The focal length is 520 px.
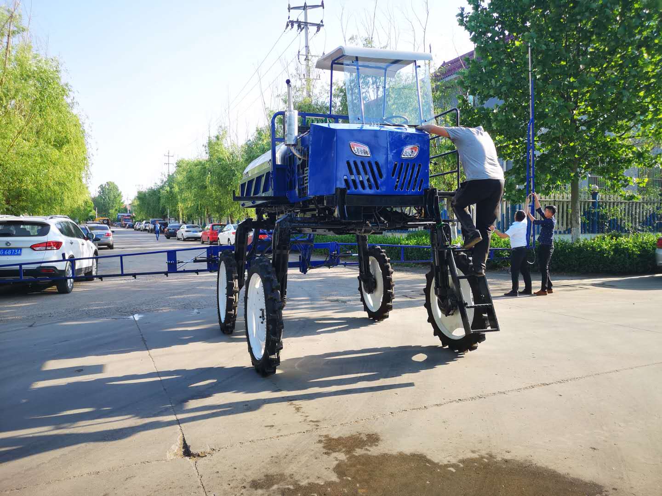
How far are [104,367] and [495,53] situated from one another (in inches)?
514

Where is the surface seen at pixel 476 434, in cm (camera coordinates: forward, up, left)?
(383, -139, -108)

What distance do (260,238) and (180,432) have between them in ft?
16.8

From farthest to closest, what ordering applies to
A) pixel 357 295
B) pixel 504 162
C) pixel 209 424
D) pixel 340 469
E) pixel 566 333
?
pixel 504 162
pixel 357 295
pixel 566 333
pixel 209 424
pixel 340 469

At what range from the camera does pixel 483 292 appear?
219 inches

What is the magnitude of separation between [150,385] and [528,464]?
140 inches

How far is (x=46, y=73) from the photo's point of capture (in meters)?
18.4

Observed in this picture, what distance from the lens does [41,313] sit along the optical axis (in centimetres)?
945

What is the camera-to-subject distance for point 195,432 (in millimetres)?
3967

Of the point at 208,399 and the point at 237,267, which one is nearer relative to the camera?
the point at 208,399

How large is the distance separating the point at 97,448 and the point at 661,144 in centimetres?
1702

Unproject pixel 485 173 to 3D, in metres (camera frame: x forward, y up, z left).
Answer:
(5.60, 0.81, -1.68)

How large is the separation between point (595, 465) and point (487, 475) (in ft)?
2.40

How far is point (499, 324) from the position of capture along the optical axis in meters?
7.72

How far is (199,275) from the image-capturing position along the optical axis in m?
16.5

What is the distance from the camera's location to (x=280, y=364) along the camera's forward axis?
19.0 feet

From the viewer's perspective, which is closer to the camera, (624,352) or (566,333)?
(624,352)

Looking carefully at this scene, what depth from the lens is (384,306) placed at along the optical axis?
7.96 meters

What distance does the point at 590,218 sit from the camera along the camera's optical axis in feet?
68.4

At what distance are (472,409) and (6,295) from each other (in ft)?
37.9

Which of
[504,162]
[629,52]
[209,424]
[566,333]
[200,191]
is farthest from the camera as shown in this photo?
[200,191]

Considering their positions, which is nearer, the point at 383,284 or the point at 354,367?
the point at 354,367

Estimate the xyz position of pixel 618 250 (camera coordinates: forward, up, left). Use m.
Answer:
(13.73, -0.08, -7.62)
